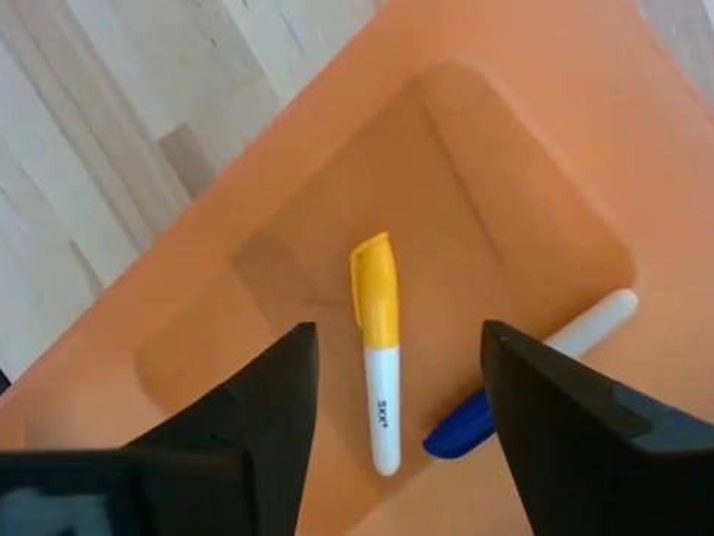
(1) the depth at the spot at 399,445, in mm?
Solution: The spot at 399,445 sits about 168 millimetres away.
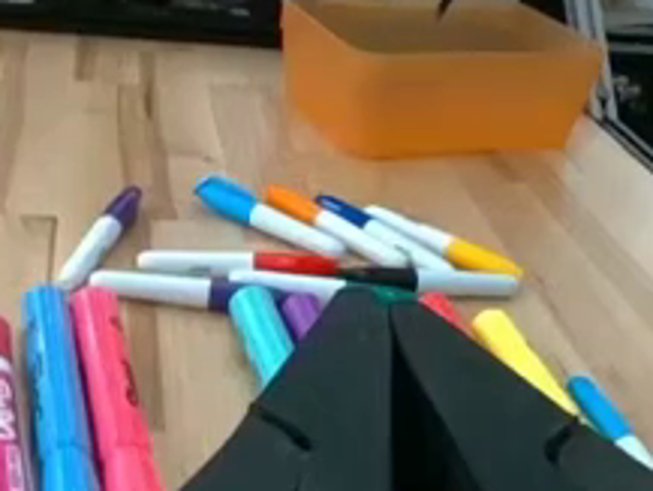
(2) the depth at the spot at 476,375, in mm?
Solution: The spot at 476,375 sits about 85 millimetres away.
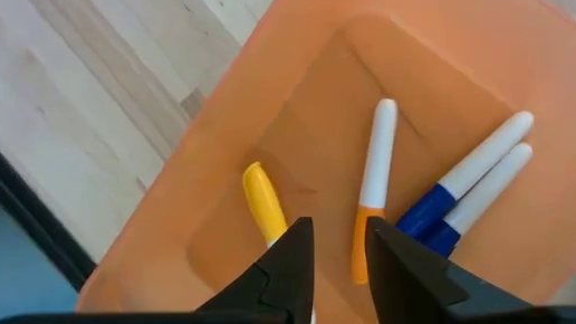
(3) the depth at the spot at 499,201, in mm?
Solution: The spot at 499,201 sits about 169 millimetres away.
